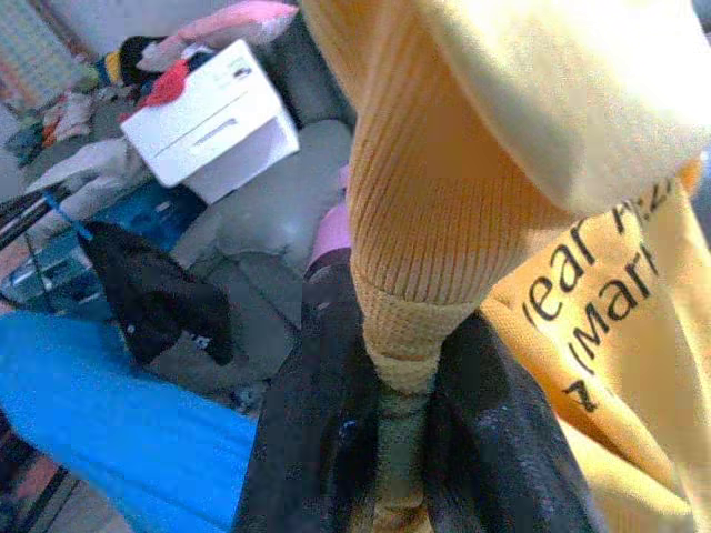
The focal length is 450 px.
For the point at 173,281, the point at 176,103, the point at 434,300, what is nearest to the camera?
the point at 434,300

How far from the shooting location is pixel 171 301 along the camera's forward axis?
804 millimetres

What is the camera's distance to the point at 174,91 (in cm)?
104.9

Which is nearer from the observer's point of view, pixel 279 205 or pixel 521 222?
pixel 521 222

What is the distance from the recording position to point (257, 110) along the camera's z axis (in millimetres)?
1069

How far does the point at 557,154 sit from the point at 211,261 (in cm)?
102.7

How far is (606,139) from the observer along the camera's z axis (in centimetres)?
6.2

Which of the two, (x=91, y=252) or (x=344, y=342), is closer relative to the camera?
(x=344, y=342)

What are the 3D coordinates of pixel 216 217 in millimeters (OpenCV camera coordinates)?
(-334, -111, 1071)

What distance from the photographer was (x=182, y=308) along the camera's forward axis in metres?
0.817

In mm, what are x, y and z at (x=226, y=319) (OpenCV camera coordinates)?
(-253, 107, 872)

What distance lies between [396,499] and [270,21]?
1.278m

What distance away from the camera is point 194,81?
3.478 feet

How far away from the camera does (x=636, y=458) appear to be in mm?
102

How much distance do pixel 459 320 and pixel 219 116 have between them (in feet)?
3.674

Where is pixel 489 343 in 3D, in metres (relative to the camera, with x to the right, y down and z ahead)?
(0.019, 0.012, 0.066)

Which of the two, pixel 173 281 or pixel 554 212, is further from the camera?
pixel 173 281

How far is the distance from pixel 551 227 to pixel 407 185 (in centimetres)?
2.2

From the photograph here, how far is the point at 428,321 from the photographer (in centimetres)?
6.0

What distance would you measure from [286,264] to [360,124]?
896mm

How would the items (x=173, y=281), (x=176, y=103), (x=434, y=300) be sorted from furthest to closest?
(x=176, y=103)
(x=173, y=281)
(x=434, y=300)

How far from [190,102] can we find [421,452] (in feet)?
3.764

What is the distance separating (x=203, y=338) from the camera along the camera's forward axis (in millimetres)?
862
